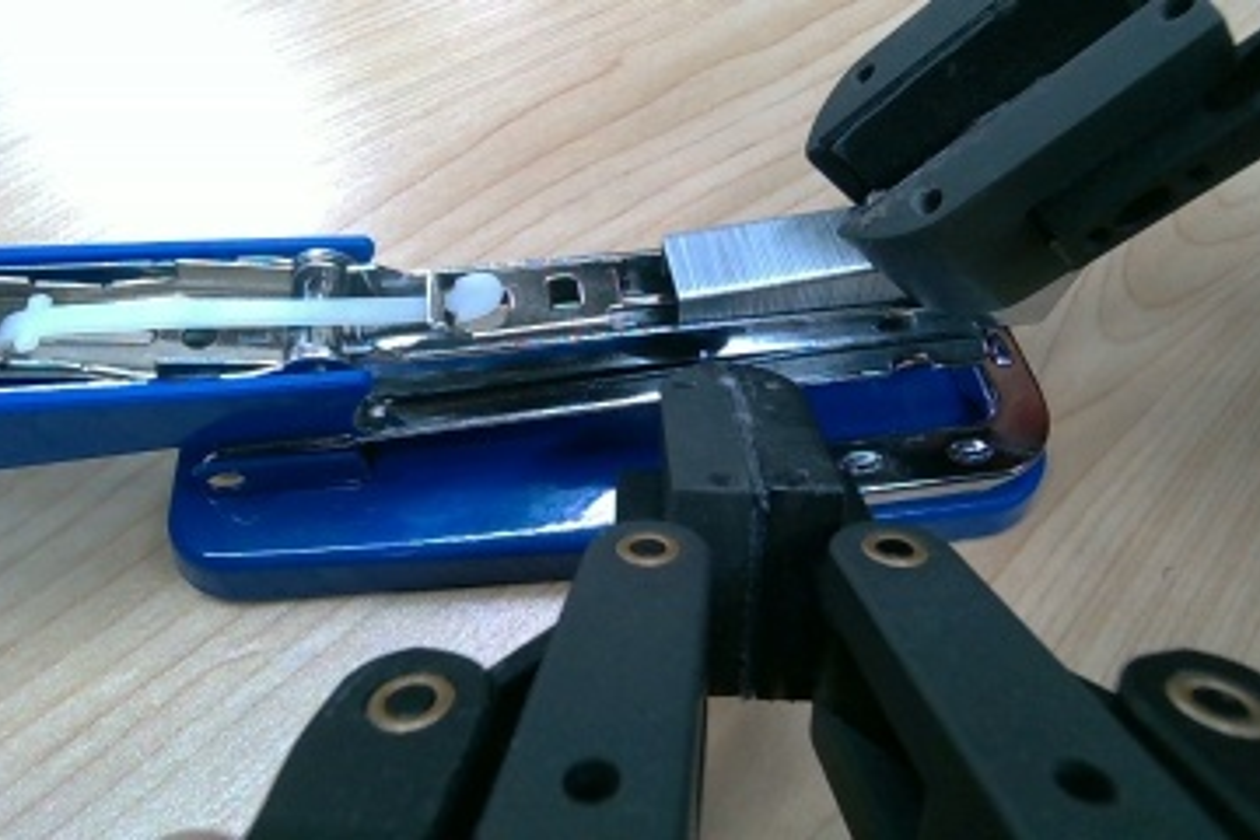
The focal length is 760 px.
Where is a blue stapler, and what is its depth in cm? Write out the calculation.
Location: (404, 414)
Endpoints: (468, 269), (482, 584)
Apparent size = √((482 - 468)² + (584 - 269)²) = 315 px
Real size ≈ 4.4 cm
Depth = focal length × real size / apparent size = 760 × 4.4 / 315 = 10.6 cm
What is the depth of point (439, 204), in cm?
15.5
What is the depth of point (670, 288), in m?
0.105
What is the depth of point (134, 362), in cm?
8.9
